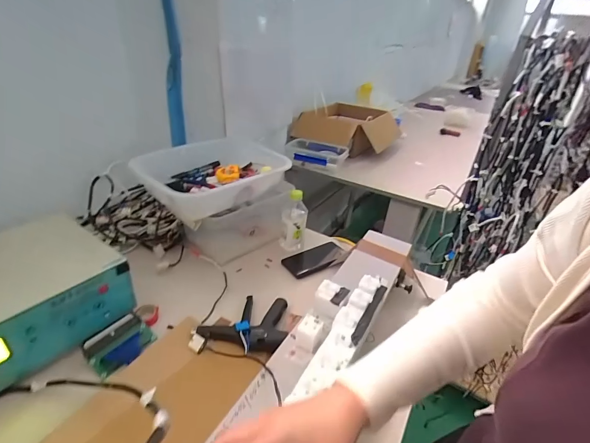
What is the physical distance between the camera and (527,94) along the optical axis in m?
0.913

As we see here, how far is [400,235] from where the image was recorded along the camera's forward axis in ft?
4.534

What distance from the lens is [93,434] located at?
17.16 inches

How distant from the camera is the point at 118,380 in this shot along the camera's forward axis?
52.2cm

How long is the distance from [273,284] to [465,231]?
797 mm

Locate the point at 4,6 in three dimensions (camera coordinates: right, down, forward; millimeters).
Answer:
(-779, -576, 882)

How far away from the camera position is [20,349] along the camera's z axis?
1.641ft

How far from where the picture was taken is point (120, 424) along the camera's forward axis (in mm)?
452

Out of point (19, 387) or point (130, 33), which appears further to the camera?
point (130, 33)

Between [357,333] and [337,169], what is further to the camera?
[337,169]

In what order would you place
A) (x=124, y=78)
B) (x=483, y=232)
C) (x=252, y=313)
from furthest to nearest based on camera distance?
(x=483, y=232), (x=124, y=78), (x=252, y=313)

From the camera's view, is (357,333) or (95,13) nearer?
(357,333)

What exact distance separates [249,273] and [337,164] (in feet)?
2.544

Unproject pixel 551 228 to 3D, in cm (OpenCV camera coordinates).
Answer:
(21.1, 0.6, 27.2)

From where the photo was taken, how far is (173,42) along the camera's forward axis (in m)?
0.926

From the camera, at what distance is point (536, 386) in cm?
23.0

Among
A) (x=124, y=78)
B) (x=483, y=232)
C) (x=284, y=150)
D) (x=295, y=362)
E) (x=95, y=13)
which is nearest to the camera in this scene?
(x=295, y=362)

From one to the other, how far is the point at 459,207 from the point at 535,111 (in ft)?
1.280

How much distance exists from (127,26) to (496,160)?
1141 millimetres

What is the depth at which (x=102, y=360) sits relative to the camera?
1.781 ft

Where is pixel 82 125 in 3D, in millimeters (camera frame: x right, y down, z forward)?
(-762, -345, 1179)

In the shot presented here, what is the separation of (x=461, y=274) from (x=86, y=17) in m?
1.450

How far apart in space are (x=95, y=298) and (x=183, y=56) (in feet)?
2.322
